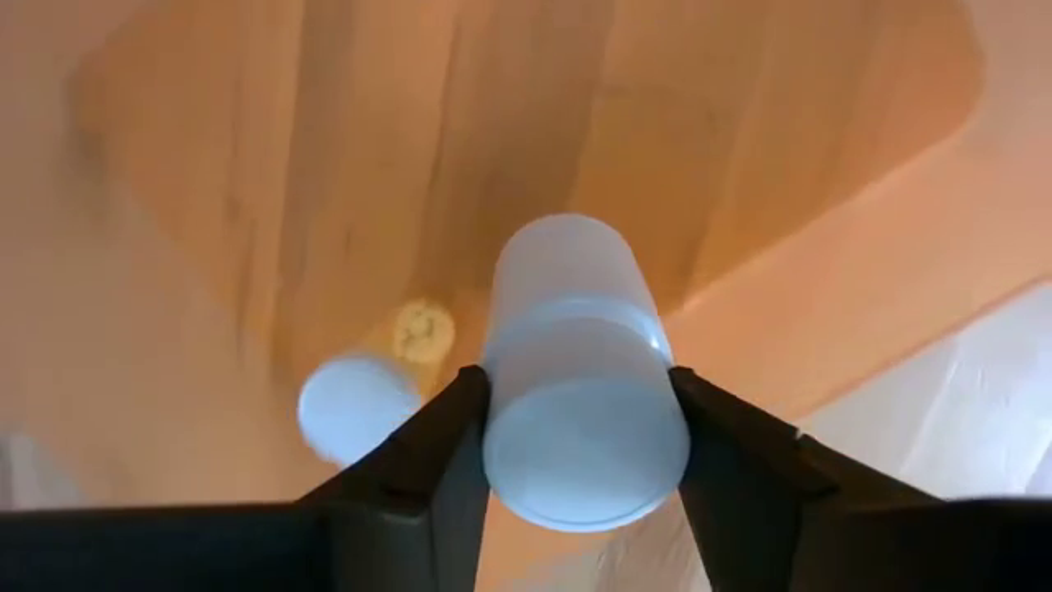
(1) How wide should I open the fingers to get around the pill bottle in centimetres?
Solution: Approximately 3 centimetres.
